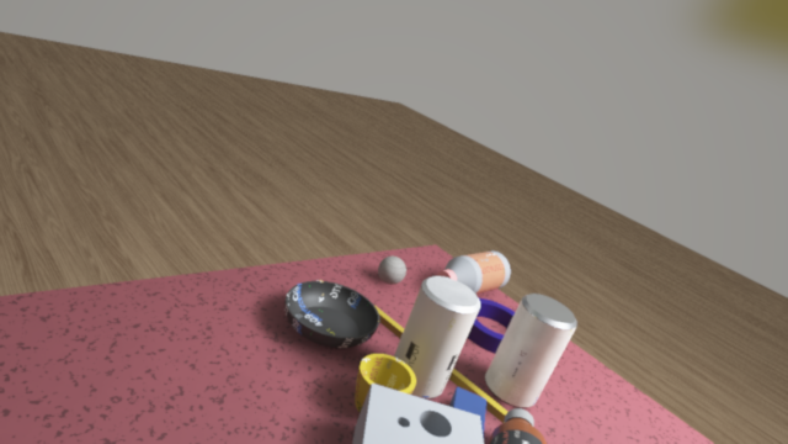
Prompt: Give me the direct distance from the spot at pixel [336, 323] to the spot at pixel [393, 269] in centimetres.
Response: 14.9 centimeters

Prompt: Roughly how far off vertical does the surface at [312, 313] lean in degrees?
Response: 89 degrees

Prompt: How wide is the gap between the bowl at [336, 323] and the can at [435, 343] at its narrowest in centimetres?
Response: 3.3 centimeters

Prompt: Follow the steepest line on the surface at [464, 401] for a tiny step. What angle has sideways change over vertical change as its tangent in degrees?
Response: 90 degrees

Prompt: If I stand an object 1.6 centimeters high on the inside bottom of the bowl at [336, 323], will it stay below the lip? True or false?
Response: true

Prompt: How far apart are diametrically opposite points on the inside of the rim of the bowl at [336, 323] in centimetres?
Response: 11.1 centimeters

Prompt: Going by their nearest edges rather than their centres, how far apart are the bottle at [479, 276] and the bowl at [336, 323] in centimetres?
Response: 15.8 centimeters

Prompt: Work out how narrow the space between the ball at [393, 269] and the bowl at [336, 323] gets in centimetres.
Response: 9.6 centimeters

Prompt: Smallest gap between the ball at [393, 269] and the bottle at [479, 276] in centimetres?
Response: 4.8 centimeters

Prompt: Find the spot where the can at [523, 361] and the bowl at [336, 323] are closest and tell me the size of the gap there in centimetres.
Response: 14.5 centimeters

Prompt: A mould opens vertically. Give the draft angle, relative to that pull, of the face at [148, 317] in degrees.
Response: 90 degrees

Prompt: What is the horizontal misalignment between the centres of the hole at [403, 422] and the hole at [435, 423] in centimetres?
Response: 3.1 centimeters

